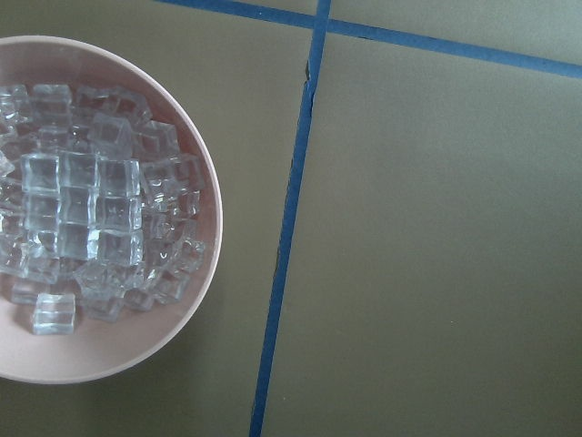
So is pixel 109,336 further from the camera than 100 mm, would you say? yes
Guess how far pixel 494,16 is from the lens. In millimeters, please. 333
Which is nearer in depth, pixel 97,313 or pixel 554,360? pixel 97,313
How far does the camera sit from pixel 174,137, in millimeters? 285
